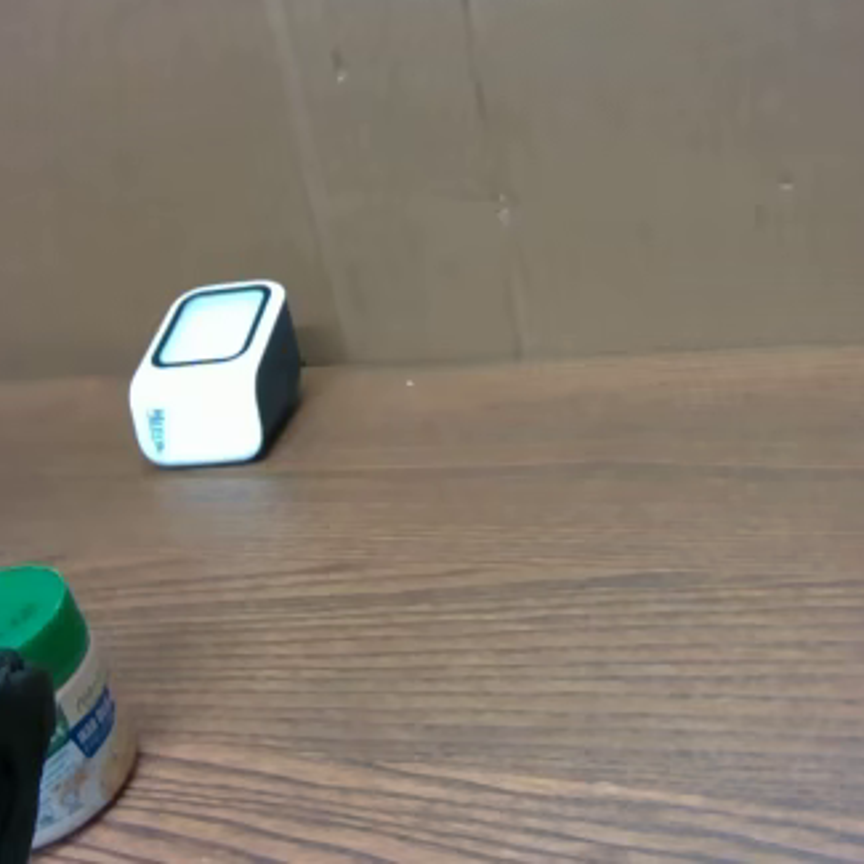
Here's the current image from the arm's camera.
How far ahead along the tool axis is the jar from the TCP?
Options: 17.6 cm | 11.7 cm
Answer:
17.6 cm
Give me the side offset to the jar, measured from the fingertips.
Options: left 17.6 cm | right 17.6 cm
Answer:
left 17.6 cm
